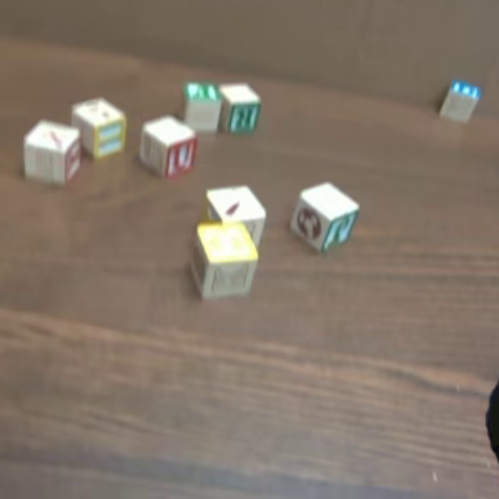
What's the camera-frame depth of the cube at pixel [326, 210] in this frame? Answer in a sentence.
The cube at pixel [326, 210] lies at roughly 13.9 in from the camera.

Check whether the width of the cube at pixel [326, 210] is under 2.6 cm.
no

